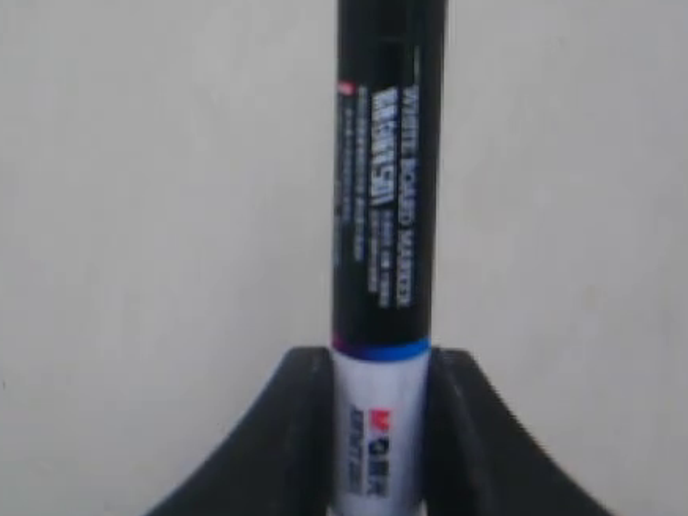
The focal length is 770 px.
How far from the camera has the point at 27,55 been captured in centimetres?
22.5

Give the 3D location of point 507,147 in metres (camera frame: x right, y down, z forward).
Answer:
(0.038, -0.026, 0.178)

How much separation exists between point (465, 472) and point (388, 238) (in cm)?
2.8

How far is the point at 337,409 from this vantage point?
0.11m

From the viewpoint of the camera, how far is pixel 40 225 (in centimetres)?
25.2

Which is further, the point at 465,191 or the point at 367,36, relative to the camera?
the point at 465,191

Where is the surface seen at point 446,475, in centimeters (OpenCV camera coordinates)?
(1.2, 2.6, 9.4)

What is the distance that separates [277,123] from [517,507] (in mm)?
142

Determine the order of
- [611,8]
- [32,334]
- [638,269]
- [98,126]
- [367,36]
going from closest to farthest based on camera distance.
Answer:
[367,36] < [611,8] < [638,269] < [98,126] < [32,334]

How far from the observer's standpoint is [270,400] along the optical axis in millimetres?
99

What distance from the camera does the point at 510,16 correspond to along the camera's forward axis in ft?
0.54

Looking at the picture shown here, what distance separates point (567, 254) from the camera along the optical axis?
0.18 meters

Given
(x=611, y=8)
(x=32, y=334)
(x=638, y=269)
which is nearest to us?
(x=611, y=8)

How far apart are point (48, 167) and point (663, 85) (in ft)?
0.58

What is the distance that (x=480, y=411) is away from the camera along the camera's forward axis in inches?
3.77

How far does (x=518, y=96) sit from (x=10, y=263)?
7.11 inches

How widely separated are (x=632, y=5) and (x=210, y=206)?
0.406 ft

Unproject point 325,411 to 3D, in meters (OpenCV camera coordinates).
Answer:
(-0.002, 0.020, 0.102)

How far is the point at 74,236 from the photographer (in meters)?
0.25

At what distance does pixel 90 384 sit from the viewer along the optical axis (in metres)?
0.27

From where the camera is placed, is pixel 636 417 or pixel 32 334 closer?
pixel 636 417

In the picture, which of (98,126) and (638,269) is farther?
(98,126)

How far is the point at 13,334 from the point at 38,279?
2.9 cm
